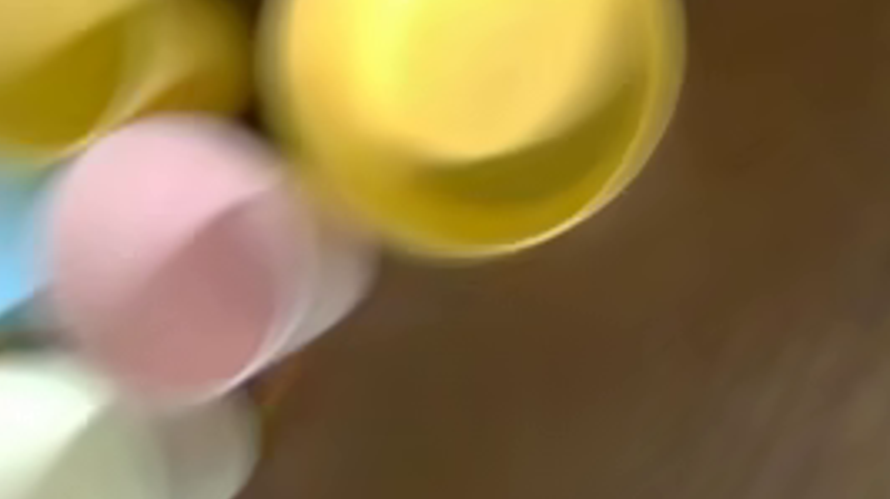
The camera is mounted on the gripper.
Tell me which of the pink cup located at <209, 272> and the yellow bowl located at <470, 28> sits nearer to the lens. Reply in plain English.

Looks like the pink cup.

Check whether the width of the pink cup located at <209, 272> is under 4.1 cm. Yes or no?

no

